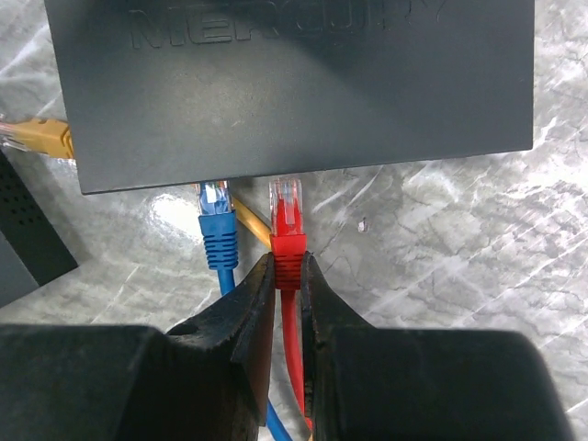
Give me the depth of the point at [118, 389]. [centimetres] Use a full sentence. Along the camera's viewing axis, the point at [118, 389] is 3 centimetres out.
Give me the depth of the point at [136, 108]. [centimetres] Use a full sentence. Along the camera's viewing axis, the point at [136, 108] is 12 centimetres out.
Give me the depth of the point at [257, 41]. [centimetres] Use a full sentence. Along the camera's viewing axis, the point at [257, 41] is 12 centimetres out.
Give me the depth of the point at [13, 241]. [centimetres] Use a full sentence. Along the camera's viewing axis, the point at [13, 241] is 13 centimetres out.
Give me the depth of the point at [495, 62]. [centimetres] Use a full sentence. Along the camera's viewing axis, the point at [495, 62] is 12 centimetres out.
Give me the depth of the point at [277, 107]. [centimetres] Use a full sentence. Along the camera's viewing axis, the point at [277, 107] is 12 centimetres out.
